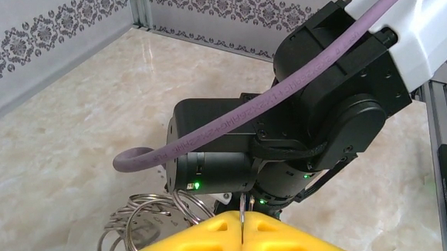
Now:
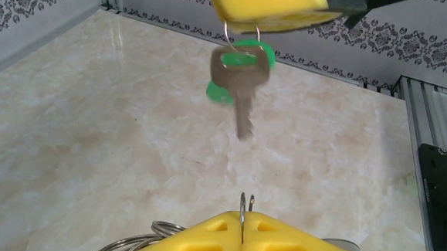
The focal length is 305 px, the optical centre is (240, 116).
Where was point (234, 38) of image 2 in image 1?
[255, 48]
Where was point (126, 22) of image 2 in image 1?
[156, 38]
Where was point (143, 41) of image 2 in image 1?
[171, 54]
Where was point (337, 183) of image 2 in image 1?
[352, 182]
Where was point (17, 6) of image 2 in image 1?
[62, 28]
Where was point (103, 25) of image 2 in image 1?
[135, 42]
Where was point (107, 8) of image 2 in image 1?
[139, 27]
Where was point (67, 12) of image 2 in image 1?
[104, 32]
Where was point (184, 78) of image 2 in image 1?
[207, 87]
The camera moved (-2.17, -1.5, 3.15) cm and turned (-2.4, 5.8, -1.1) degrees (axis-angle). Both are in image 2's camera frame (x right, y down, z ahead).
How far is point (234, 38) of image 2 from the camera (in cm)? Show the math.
Same point in image 1: (255, 48)
Lens distortion: small
Without the rotation = (255, 48) rotated by (2.4, -5.8, 1.1) degrees = (226, 34)
Disparity in x = 226 - 234 = -8 px, too small to triangulate
Depth by eye ≈ 75.3 cm
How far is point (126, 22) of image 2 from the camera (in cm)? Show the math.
Same point in image 1: (156, 38)
Lens distortion: small
Without the rotation = (156, 38) rotated by (2.4, -5.8, 1.1) degrees = (122, 19)
Disparity in x = 122 - 126 = -4 px, too small to triangulate
Depth by eye ≈ 68.1 cm
